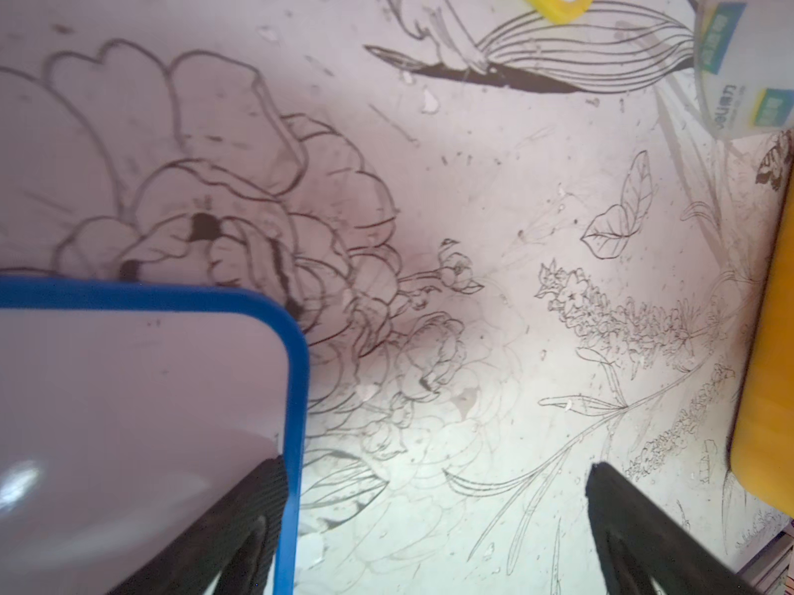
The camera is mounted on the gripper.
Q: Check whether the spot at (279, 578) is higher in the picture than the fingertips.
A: No.
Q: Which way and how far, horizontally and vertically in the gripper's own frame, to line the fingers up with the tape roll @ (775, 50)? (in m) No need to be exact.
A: 0.17 m right, 0.11 m up.
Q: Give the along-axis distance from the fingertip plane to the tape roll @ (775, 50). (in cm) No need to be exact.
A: Approximately 14 cm.
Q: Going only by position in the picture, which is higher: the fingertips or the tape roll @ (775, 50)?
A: The tape roll @ (775, 50).
